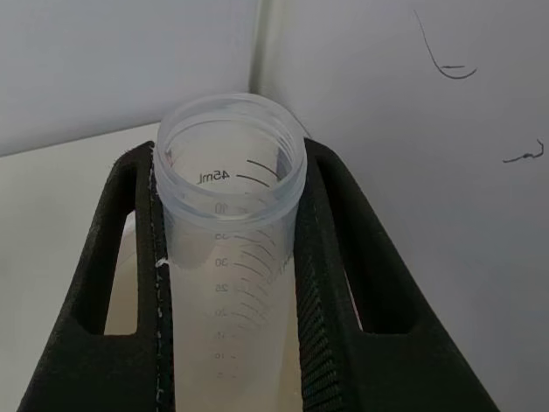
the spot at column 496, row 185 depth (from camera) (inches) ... 7.8
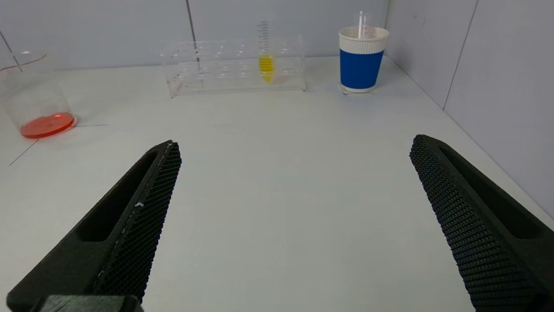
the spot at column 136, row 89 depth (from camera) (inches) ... 22.4
